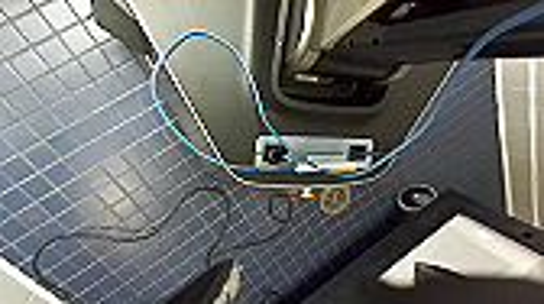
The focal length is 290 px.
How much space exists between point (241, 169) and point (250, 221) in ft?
1.63

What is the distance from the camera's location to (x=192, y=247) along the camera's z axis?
818 millimetres

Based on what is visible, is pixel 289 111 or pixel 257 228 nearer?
pixel 289 111

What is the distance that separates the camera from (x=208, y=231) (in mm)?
822

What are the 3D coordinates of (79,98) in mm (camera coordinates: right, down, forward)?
(-392, -128, 602)

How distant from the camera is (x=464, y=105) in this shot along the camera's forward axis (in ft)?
3.36

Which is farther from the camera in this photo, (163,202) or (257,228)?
(257,228)

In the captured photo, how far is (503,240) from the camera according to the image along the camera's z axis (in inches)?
28.88

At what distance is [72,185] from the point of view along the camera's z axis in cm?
65.0

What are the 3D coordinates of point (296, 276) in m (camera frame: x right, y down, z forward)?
(0.098, 0.407, 1.014)

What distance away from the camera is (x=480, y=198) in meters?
1.26

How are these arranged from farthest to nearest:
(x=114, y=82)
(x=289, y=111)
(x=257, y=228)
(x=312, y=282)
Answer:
(x=312, y=282) > (x=257, y=228) > (x=114, y=82) > (x=289, y=111)

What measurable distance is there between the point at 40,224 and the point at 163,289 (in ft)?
1.16

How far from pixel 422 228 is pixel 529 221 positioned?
2.656 ft

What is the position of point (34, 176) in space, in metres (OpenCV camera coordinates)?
(-0.499, 0.034, 0.616)

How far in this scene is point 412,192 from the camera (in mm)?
1040

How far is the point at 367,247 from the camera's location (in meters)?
1.10

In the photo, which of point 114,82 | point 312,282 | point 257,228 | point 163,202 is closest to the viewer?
point 114,82

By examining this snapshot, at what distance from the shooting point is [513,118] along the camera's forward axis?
1.07 metres

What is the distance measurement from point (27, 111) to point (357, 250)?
105.8 cm

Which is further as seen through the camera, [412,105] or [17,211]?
[17,211]

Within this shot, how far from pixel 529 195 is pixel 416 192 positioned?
577 mm

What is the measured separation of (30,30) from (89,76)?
117mm
